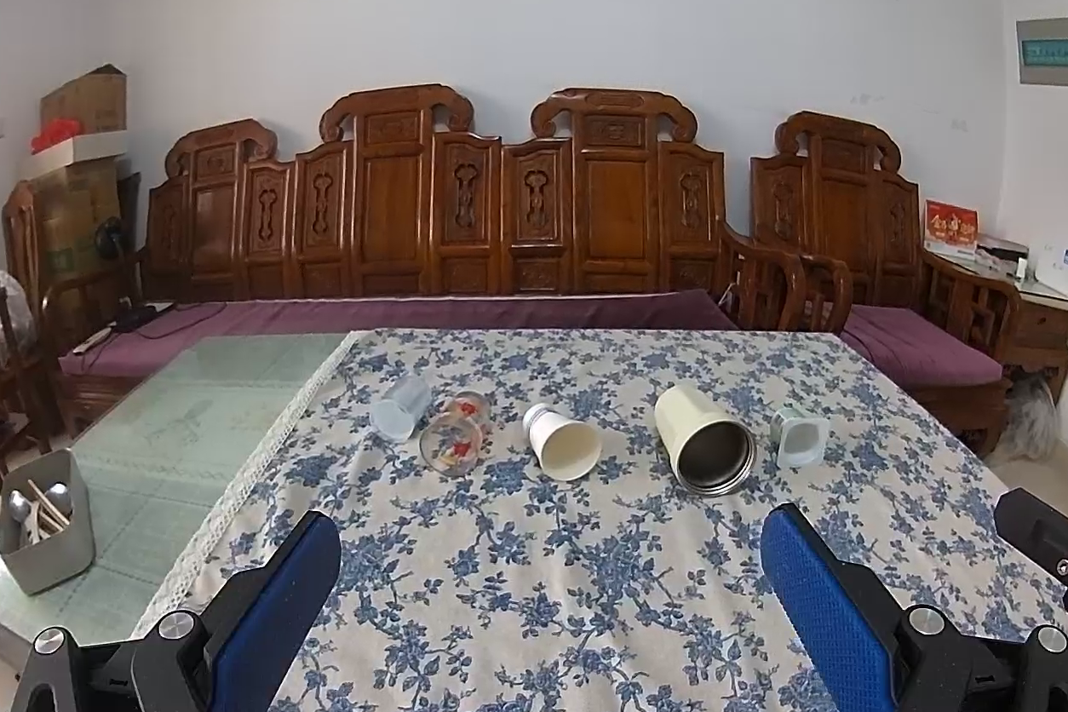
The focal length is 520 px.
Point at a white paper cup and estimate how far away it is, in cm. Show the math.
Position in the image: (564, 445)
Endpoints: (545, 472), (570, 417)
Apparent size = sqrt((570 - 545)^2 + (472 - 417)^2) = 60 px
Real size: about 6.6 cm
Depth = focal length * real size / apparent size = 520 * 6.6 / 60 = 57.2 cm
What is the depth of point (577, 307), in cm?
146.4
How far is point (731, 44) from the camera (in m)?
1.439
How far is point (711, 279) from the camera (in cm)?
160.5
